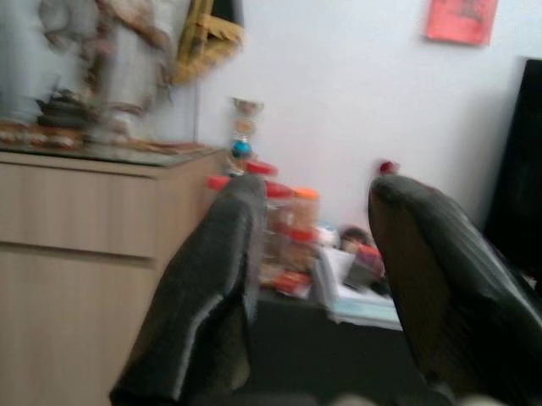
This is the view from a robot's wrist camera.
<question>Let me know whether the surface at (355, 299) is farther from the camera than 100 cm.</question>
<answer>nope</answer>
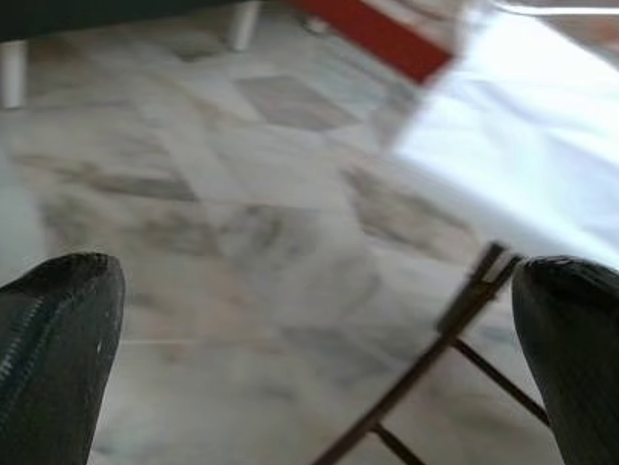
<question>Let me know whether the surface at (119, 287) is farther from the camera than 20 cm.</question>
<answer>nope</answer>
